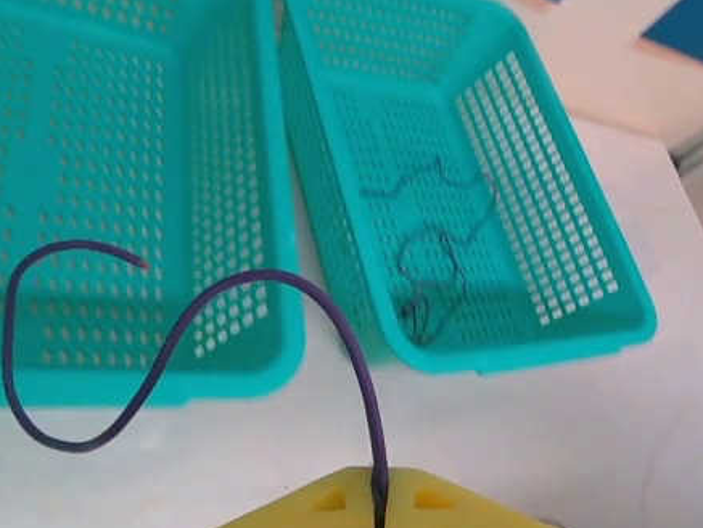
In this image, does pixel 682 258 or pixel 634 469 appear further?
pixel 682 258

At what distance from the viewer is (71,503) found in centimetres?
33.8

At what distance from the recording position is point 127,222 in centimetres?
42.4

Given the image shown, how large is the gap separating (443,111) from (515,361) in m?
0.329

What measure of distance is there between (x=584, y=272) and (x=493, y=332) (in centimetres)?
9.2

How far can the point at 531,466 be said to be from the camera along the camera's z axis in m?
0.495

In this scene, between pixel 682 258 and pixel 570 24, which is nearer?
pixel 570 24

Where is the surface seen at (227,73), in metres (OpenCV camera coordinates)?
(-0.086, -0.133, 0.444)

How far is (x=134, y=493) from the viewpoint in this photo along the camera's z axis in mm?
355

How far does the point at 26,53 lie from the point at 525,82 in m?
0.414

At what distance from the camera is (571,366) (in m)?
0.569

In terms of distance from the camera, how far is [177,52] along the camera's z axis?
505 mm

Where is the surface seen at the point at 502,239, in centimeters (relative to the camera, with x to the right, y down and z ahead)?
(14.3, -2.3, 59.2)

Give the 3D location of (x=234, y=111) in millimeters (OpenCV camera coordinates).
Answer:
(-78, -101, 424)

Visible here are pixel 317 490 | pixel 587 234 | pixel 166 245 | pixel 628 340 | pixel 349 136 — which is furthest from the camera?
pixel 349 136

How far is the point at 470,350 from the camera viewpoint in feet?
1.247

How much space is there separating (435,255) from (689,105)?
1.598 ft

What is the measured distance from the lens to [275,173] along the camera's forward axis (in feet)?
1.224

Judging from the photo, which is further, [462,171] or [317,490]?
[462,171]

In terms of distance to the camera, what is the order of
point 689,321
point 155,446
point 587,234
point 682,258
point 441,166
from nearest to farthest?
1. point 155,446
2. point 587,234
3. point 441,166
4. point 689,321
5. point 682,258

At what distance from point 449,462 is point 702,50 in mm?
570

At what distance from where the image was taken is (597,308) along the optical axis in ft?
1.689

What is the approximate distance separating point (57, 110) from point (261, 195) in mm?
174
